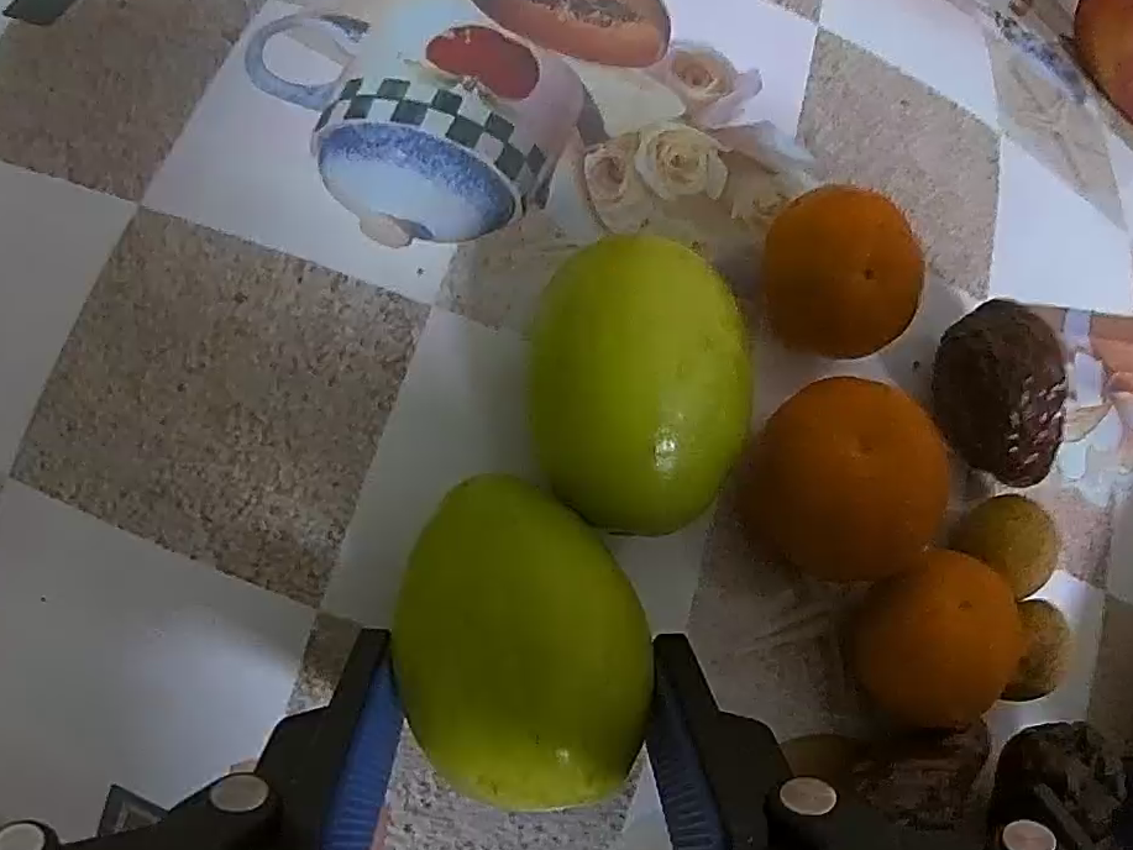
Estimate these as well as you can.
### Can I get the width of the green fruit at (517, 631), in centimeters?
About 3.7cm.

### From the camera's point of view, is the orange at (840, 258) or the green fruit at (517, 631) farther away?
The orange.

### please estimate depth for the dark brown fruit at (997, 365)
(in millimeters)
About 141mm.

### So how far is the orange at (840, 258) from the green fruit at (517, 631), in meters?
About 0.096m.

